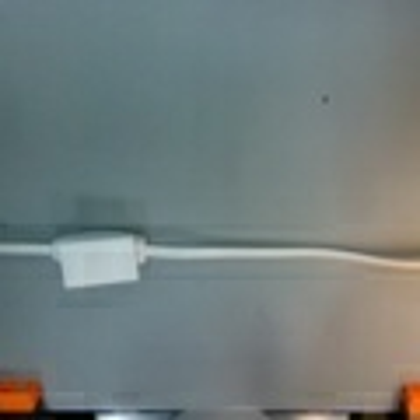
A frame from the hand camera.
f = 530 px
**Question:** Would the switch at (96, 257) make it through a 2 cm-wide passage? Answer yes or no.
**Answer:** no

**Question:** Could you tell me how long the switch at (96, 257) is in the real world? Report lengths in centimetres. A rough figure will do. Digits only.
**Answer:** 5

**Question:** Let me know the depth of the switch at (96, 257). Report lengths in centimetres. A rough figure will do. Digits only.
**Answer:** 32

